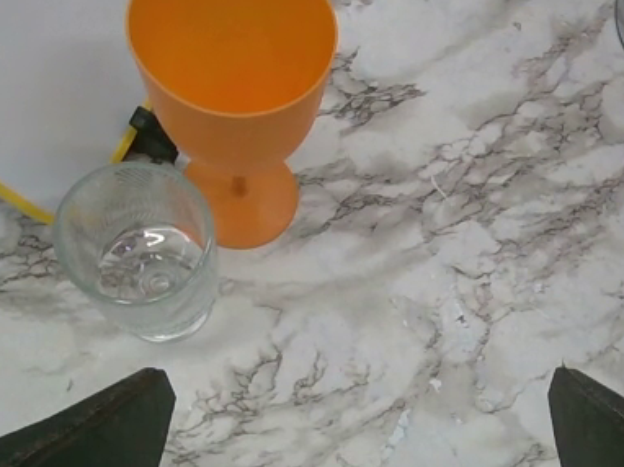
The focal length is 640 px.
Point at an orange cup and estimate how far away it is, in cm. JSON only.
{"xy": [229, 25], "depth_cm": 30.1}
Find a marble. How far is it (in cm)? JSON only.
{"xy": [512, 216], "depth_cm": 45.4}
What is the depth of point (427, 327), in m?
0.420
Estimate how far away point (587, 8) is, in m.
0.519
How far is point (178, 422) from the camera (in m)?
0.373
